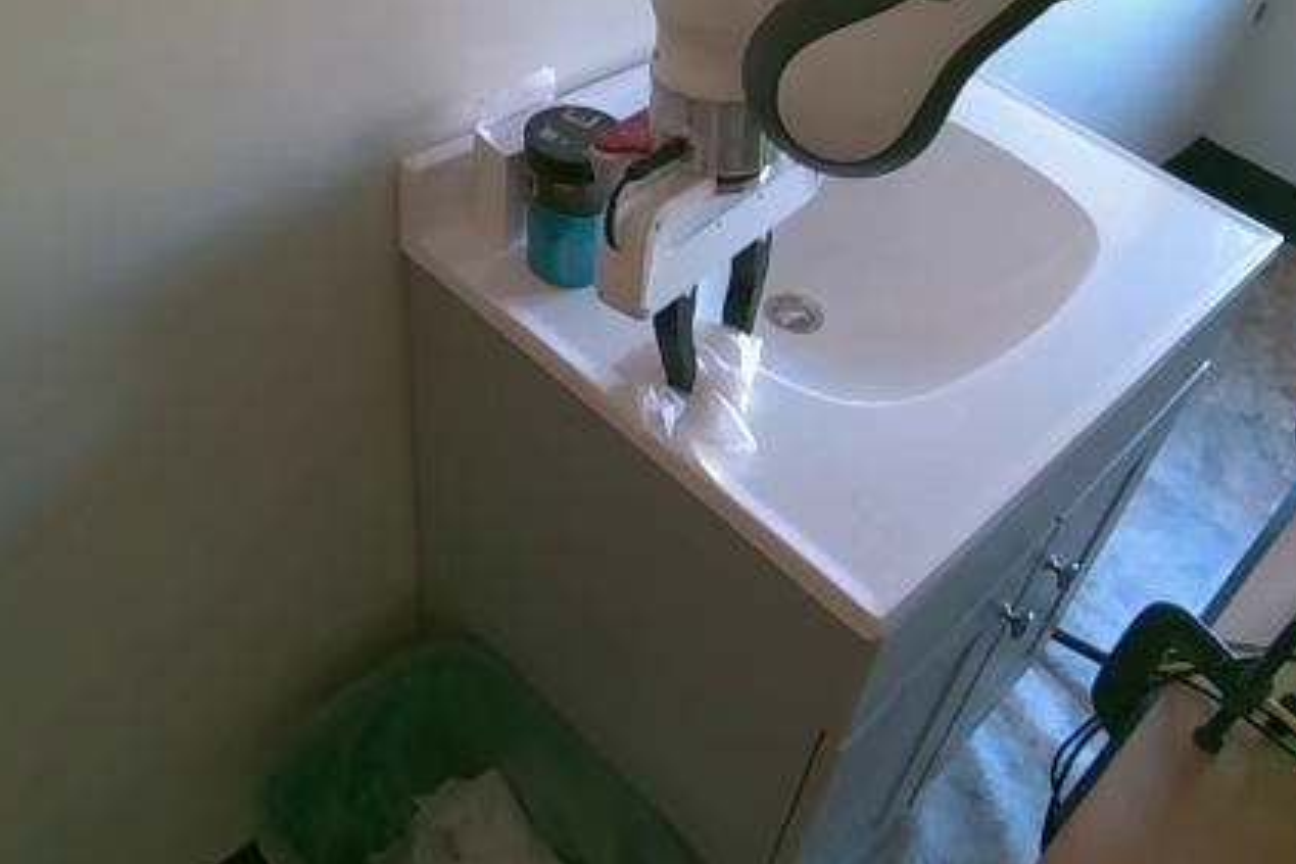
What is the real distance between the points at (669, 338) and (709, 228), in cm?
8.6
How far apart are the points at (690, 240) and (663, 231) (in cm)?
3.3
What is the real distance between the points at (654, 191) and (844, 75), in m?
0.170
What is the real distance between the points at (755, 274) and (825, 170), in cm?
23.2
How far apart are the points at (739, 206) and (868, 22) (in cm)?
22.3
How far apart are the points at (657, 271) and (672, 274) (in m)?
0.017
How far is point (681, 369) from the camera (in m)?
0.800
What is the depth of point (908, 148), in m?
0.581
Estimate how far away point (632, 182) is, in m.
0.678
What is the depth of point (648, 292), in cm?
71.1
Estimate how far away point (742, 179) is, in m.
0.727
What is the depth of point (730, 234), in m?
0.762
